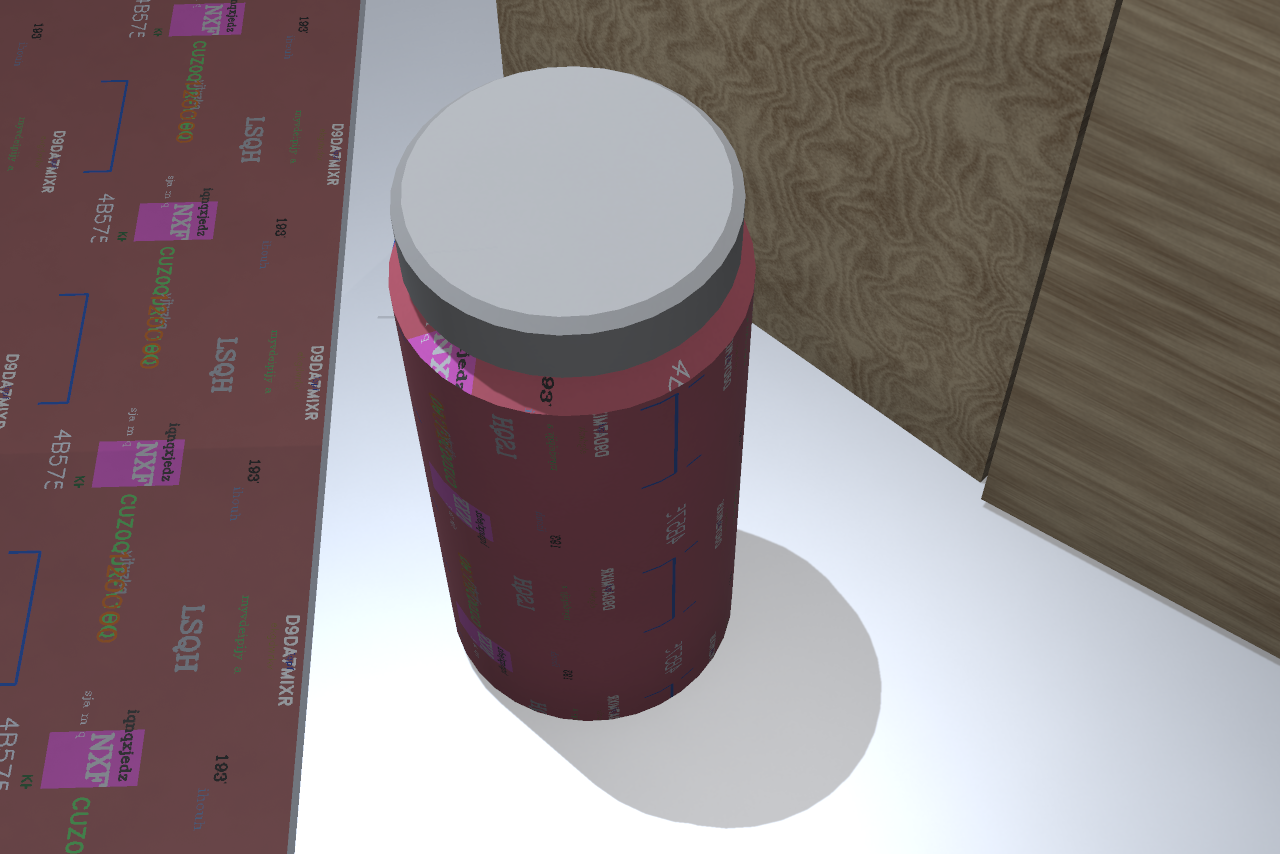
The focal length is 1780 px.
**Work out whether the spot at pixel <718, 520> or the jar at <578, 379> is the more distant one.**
The spot at pixel <718, 520>.

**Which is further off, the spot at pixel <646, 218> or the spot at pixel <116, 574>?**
The spot at pixel <116, 574>.

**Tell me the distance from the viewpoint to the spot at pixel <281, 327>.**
152.1 cm.

